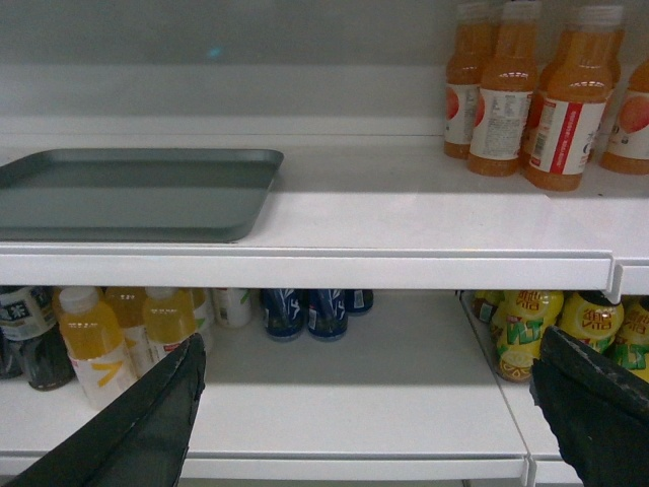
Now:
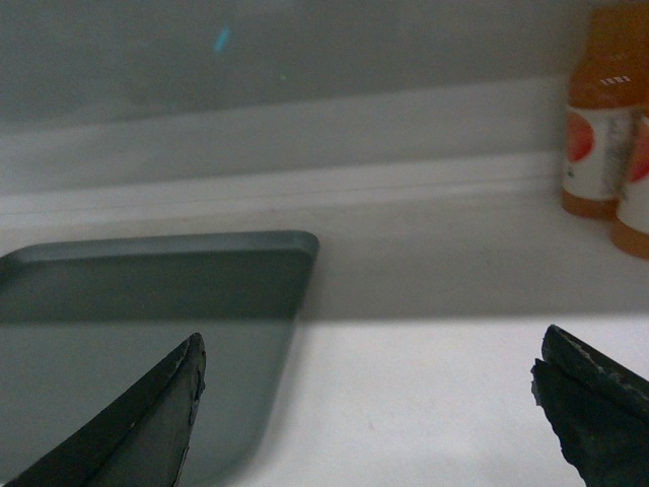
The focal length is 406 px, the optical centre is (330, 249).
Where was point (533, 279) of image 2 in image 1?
[417, 181]
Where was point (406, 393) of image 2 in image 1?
[335, 215]
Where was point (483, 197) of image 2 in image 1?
[395, 146]
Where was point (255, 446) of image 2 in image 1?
[250, 229]
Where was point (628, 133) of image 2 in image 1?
[476, 100]
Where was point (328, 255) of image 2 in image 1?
[288, 167]
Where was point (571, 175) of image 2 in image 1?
[448, 128]
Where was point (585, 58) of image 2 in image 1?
[455, 53]
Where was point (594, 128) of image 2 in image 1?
[459, 96]
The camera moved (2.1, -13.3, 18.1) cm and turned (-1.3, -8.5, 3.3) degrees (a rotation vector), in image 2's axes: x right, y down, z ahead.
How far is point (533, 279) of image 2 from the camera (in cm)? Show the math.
Same point in image 1: (417, 181)
Lens distortion: small
With the camera's turn undone = (417, 181) rotated by (1.3, 8.5, -3.3) degrees = (478, 161)
Parallax in y = 161 − 279 = -118 px
Pixels from centre = 161 − 249 = -88 px
Depth = (focal length × move down − pixels from centre × move ahead) ÷ parallax = (406 × (-13.3) − (-88) × 18.1) ÷ (-118) = (-5399.8 − (-1592.8)) ÷ (-118) = -3807 ÷ (-118) = 32.3 cm
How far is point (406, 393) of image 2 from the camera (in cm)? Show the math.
Same point in image 1: (335, 215)
Lens distortion: small
With the camera's turn undone = (335, 215) rotated by (1.3, 8.5, -3.3) degrees = (394, 203)
Parallax in y = 203 − 393 = -190 px
Pixels from centre = 203 − 249 = -46 px
Depth = (focal length × move down − pixels from centre × move ahead) ÷ parallax = (406 × (-13.3) − (-46) × 18.1) ÷ (-190) = (-5399.8 − (-832.6)) ÷ (-190) = -4567.2 ÷ (-190) = 24.0 cm
